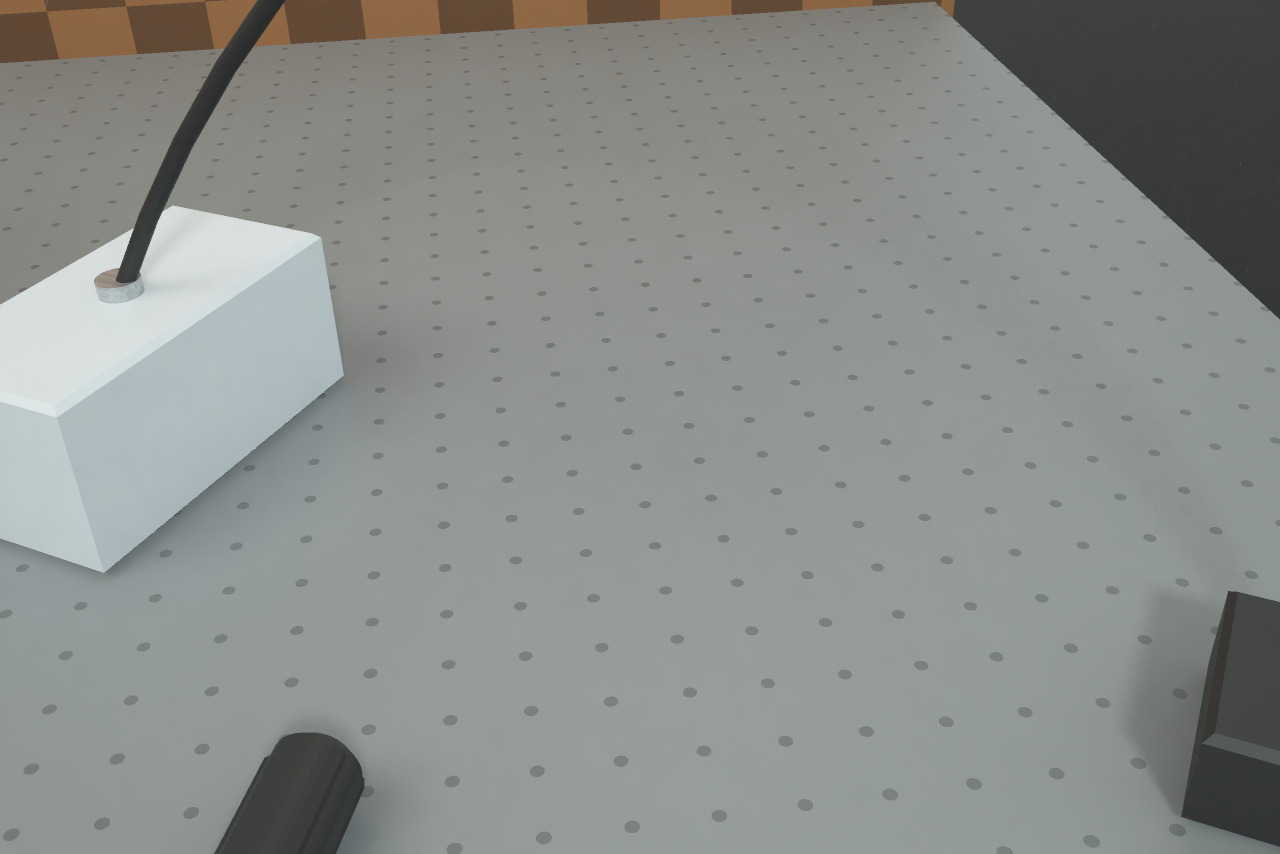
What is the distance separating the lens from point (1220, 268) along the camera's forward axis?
1.721ft

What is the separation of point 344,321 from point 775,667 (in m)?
0.233

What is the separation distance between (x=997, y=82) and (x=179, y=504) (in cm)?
47.2

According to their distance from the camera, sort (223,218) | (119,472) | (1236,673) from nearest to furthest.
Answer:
(1236,673) < (119,472) < (223,218)

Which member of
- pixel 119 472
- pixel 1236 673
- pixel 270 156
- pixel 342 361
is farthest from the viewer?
pixel 270 156

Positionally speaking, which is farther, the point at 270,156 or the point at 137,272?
the point at 270,156

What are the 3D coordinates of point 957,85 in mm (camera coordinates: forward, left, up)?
(696, -160, 172)

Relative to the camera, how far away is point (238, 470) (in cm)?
42.8

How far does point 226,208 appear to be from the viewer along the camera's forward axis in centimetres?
59.2

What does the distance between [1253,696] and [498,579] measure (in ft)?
0.626

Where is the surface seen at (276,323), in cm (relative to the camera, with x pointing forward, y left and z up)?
(43.1, 11.3, 3.2)

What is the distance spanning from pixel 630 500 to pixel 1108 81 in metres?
2.649

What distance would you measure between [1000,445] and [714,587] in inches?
4.43

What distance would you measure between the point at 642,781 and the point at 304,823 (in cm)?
7.8

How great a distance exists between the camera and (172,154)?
37.3cm

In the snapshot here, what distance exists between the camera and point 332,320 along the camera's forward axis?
457mm

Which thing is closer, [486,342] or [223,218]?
[223,218]

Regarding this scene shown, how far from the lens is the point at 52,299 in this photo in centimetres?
40.6

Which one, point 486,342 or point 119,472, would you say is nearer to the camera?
point 119,472

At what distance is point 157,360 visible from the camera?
38.6 centimetres

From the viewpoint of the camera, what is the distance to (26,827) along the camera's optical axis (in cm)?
31.2

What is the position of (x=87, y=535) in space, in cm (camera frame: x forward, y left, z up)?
(37.8, 15.1, -3.0)

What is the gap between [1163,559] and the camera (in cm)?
38.2
